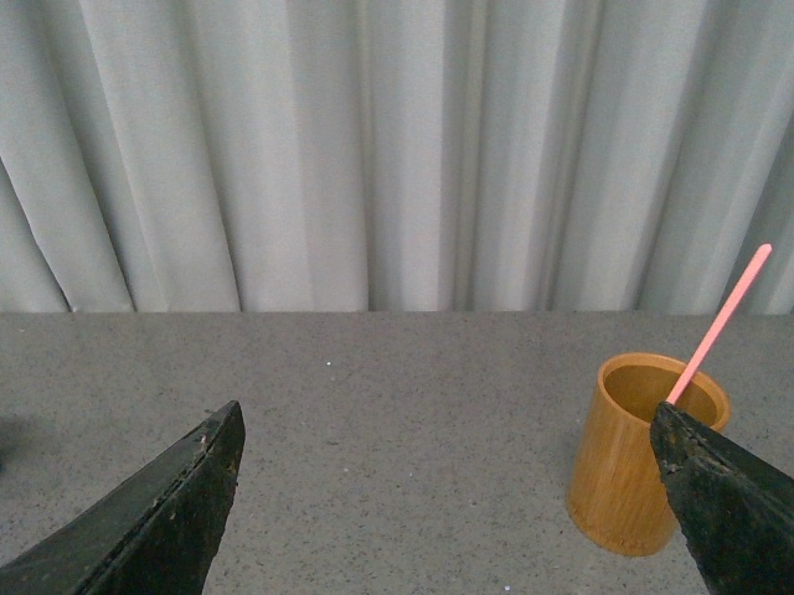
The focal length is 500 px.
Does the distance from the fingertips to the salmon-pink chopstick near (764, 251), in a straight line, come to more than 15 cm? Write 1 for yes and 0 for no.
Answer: 1
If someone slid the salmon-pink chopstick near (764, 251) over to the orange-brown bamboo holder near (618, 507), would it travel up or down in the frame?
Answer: down
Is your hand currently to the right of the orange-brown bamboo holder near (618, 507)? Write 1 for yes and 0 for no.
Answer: 0
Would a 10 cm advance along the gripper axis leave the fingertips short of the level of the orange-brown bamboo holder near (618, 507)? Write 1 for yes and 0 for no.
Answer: 1
